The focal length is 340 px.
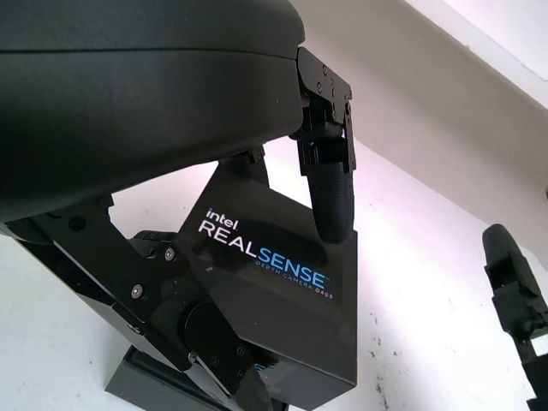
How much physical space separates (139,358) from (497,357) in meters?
0.41

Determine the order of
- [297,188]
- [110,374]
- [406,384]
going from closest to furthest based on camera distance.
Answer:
[110,374]
[406,384]
[297,188]

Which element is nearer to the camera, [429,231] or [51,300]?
[51,300]

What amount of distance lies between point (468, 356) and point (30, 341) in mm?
387

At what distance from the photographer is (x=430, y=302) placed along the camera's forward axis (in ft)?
1.24

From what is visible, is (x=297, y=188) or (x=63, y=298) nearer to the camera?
(x=63, y=298)

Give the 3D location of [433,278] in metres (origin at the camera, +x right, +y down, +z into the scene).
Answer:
(0.201, 0.095, 0.422)

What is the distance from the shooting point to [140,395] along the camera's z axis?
0.16 m

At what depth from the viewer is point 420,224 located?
1.673 ft

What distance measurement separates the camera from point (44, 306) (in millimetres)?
176

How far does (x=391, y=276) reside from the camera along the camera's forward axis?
373 mm

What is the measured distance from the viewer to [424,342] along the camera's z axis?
0.33 m

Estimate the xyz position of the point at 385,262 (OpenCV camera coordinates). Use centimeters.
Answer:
(12.8, 6.8, 38.5)

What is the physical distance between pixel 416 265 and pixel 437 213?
0.650ft

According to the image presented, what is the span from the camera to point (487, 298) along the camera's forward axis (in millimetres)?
465

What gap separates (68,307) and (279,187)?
231 millimetres

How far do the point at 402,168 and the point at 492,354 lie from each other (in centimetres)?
33.8

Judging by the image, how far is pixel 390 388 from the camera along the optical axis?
26.6 cm

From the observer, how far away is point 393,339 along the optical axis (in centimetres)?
30.5

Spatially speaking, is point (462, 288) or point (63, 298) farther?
point (462, 288)

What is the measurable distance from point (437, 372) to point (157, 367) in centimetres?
27.2

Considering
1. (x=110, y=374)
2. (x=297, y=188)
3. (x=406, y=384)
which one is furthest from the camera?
(x=297, y=188)

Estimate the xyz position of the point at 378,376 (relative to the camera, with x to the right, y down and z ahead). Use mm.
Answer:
(83, 138, 266)
